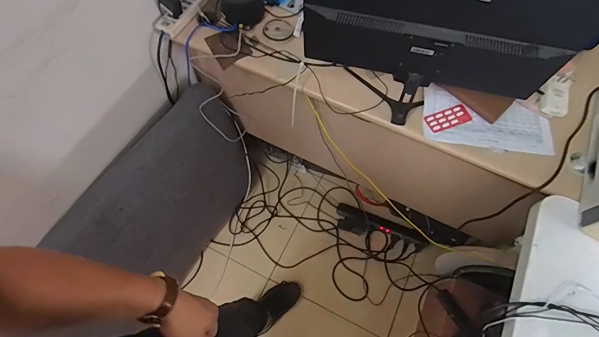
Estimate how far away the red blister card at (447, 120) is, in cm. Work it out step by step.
Opposite edges: (427, 125), (468, 111)
Physical span ≈ 10.4 cm
Apparent span = sqrt((468 - 427)^2 + (125 - 111)^2) = 43 px
Focal length ≈ 340 px
Depth = focal length * physical span / apparent span = 340 * 10.4 / 43 = 82.2 cm
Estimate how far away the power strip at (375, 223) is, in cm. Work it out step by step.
Opposite edges: (336, 212), (428, 245)
Physical span ≈ 40.8 cm
Apparent span = sqrt((428 - 336)^2 + (245 - 212)^2) = 98 px
Depth = focal length * physical span / apparent span = 340 * 40.8 / 98 = 141.6 cm
